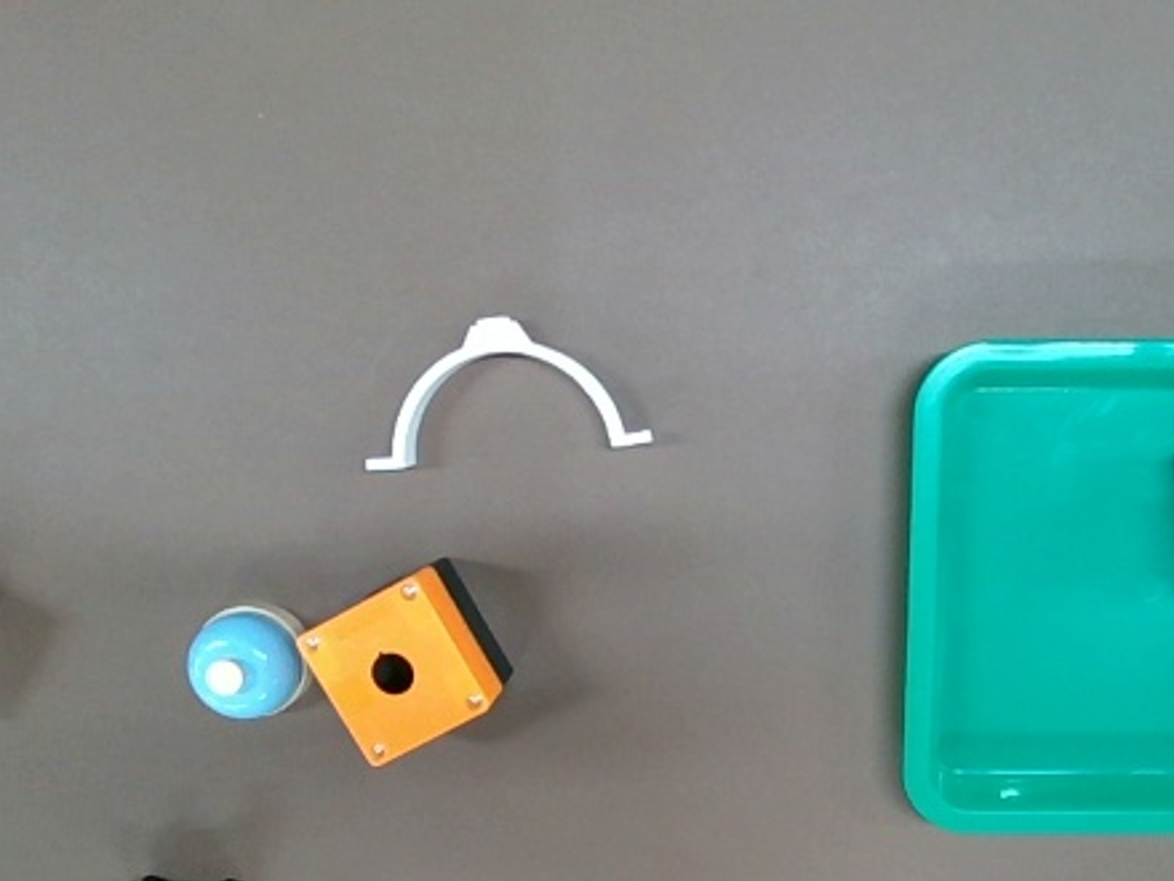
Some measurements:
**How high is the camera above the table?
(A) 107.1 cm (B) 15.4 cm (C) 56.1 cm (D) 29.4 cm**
C

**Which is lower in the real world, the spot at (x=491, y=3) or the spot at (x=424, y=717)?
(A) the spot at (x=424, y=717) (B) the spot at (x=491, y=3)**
B

